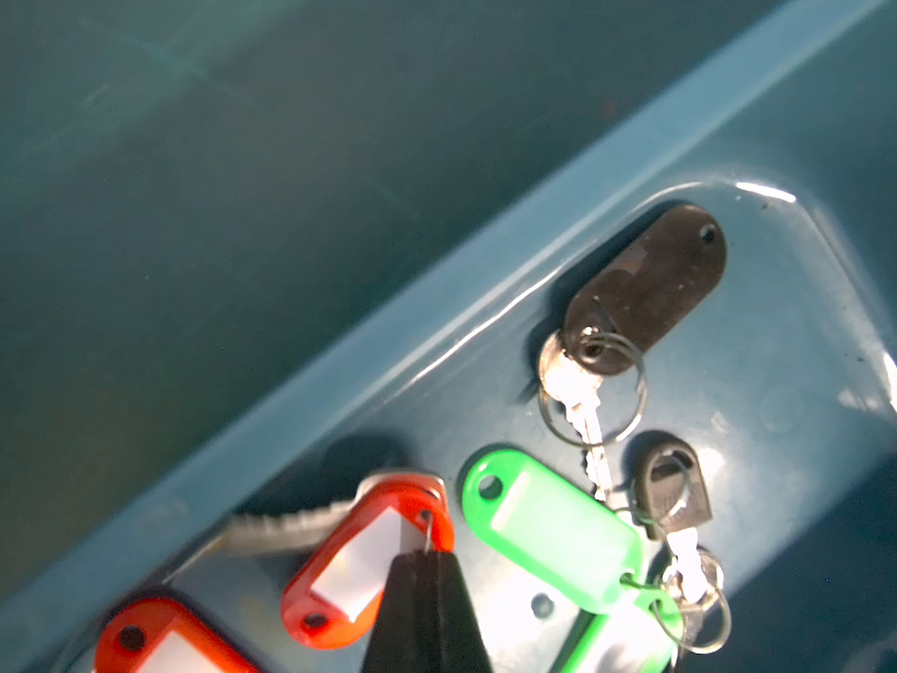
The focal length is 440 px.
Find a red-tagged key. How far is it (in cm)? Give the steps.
Location: (400, 518)
Endpoints: (291, 634), (444, 488)
Apparent span = √((444 − 291)² + (634 − 488)²) = 211 px
Physical span ≈ 4.8 cm
Depth = focal length × physical span ÷ apparent span = 440 × 4.8 ÷ 211 = 10.0 cm
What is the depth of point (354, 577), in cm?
10.4
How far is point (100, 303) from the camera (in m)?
0.099
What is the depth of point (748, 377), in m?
0.114
